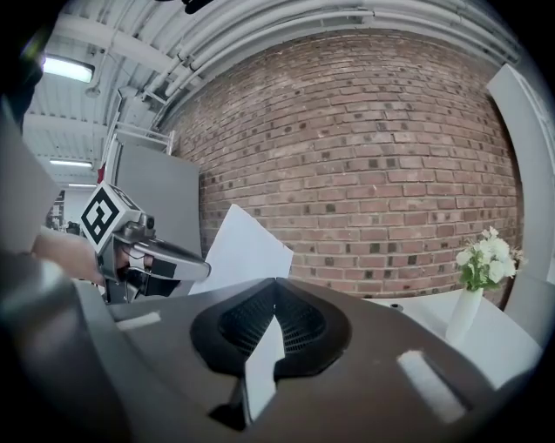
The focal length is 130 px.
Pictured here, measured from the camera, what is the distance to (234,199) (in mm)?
736

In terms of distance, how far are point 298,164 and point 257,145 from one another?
0.270 m

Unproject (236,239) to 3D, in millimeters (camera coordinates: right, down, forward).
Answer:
(-67, 30, 210)

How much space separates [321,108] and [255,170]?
465 millimetres

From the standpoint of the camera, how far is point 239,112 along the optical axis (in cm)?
69.7

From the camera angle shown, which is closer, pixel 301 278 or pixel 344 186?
pixel 344 186

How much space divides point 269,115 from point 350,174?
1.793 feet

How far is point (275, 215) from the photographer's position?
25.05 inches

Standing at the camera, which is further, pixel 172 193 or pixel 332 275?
pixel 172 193

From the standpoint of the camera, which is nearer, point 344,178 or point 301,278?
point 344,178

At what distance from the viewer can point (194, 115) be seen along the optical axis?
91.5 cm

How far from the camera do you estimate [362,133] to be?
445 mm

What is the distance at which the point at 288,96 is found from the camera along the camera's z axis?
558mm

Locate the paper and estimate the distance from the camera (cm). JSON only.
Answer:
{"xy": [247, 251], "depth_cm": 21.0}

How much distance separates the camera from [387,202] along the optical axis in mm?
435

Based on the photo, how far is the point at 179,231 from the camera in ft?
2.198

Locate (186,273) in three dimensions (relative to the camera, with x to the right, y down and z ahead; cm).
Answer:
(-11.9, 6.9, 14.6)

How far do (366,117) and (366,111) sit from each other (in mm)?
37
